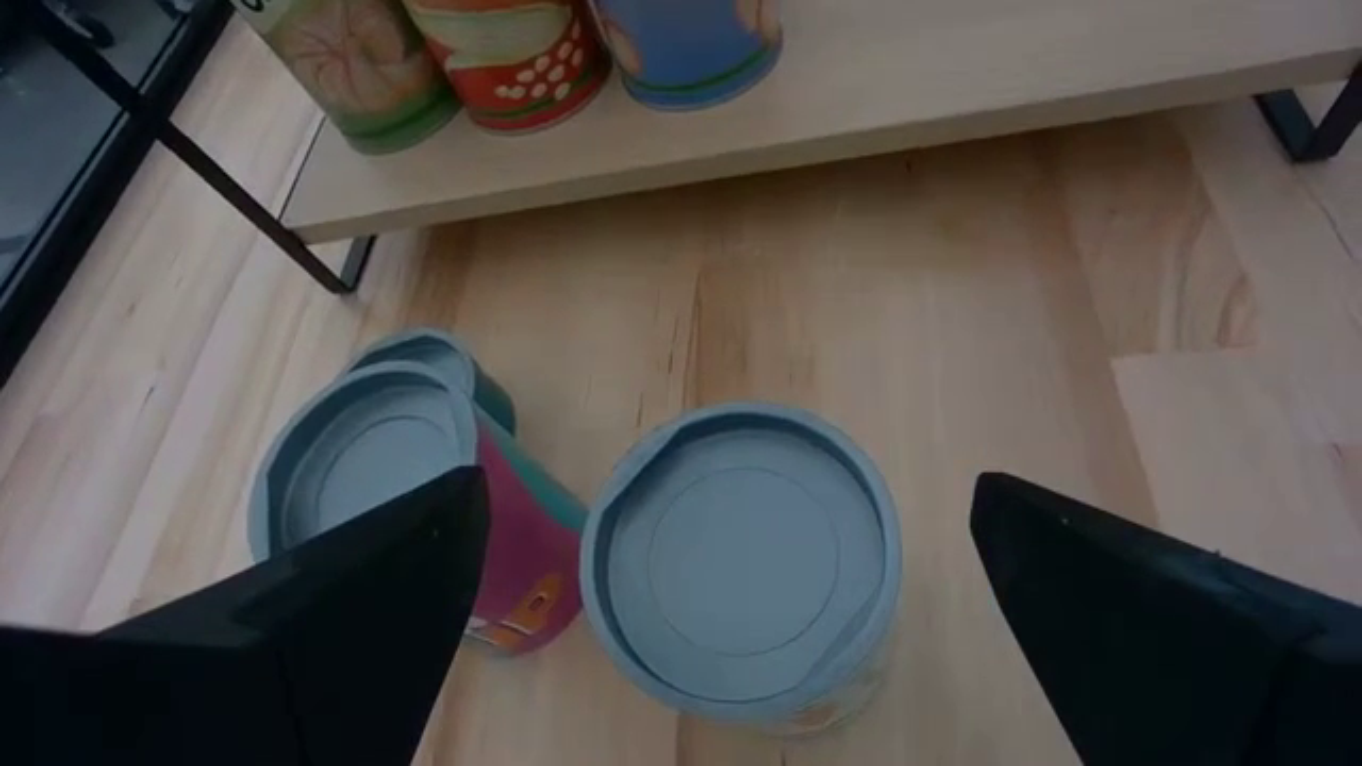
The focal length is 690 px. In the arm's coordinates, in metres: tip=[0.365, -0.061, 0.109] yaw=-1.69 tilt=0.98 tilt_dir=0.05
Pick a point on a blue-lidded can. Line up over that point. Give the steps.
Blue-lidded can: pixel (739, 558)
Where the gripper would land: (779, 582)
Gap right in the image ≈ -0.008 m
Gap up in the image ≈ 0.006 m
Image right, in the arm's axes = (cos(yaw), sin(yaw)) = (cos(-1.69), sin(-1.69)) = (-0.119, -0.993)
Image up, in the arm's axes = (-sin(yaw), cos(yaw)) = (0.993, -0.119)
Move = gap right * image right + gap up * image up = -0.008 * (-0.119, -0.993) + 0.006 * (0.993, -0.119) = (0.007, 0.007) m
Goal = tip + move = (0.365, -0.061) + (0.007, 0.007) = (0.372, -0.054) m
Length of the move = sqrt(0.007^2 + 0.007^2) = 0.010 m
Lined up already (within 0.02 m)? 0.010 < 0.02, so yes
